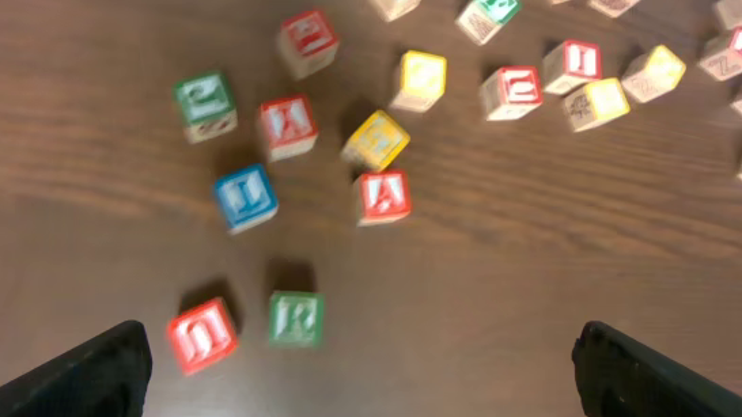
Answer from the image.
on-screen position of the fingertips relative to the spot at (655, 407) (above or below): above
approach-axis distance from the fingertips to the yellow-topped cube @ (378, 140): 8.1 inches
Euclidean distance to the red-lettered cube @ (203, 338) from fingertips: 7.0 inches
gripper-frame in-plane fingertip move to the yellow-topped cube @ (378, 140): 0.5 inches right; 1.0 inches down
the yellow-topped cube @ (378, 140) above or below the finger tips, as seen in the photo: above
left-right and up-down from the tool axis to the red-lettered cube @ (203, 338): 3.4 inches left; 4.3 inches down
